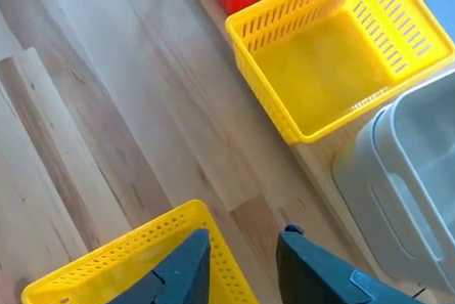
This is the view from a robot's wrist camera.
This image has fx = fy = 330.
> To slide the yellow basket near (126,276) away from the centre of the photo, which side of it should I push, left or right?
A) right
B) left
A) right
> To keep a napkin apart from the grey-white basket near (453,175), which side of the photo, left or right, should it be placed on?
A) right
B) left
B) left
